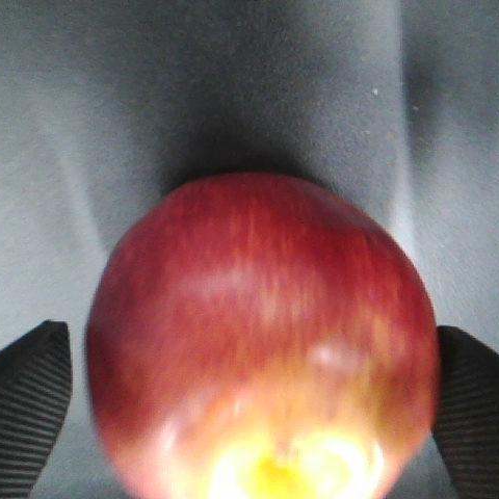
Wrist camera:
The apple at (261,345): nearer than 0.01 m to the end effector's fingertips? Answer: No.
